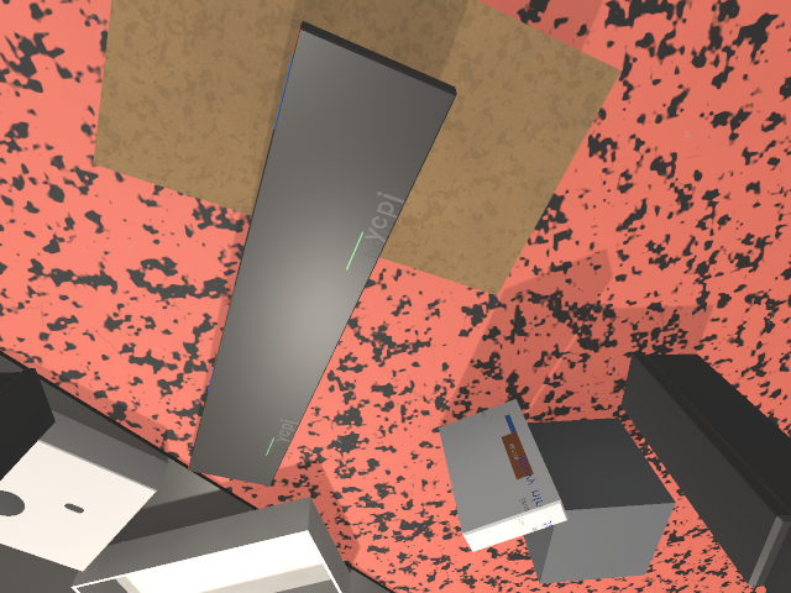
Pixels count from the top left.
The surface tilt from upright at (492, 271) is 90 deg.
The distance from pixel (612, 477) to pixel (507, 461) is 2.0 in.
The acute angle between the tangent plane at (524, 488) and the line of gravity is 0 deg.
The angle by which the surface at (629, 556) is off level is 0 deg.
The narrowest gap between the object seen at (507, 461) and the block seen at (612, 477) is 0.2 in.
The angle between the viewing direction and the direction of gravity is 30 deg.
